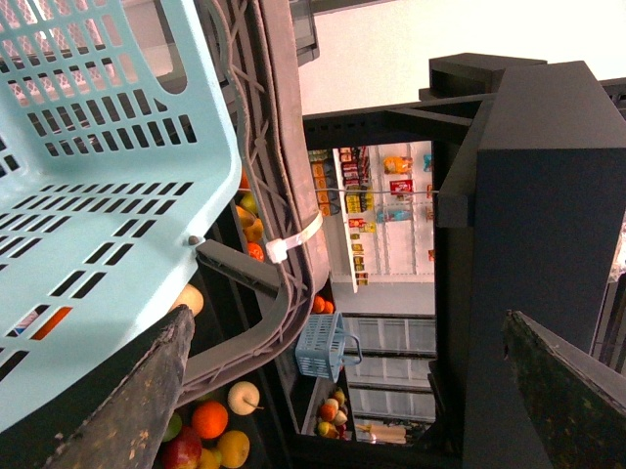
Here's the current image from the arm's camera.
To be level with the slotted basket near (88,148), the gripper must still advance 257 millimetres.
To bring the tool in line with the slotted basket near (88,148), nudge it left.
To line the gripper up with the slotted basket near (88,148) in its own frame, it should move 205 millimetres left and 32 millimetres down.
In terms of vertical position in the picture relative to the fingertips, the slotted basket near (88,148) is further up.
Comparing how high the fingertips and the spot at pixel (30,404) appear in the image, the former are higher.
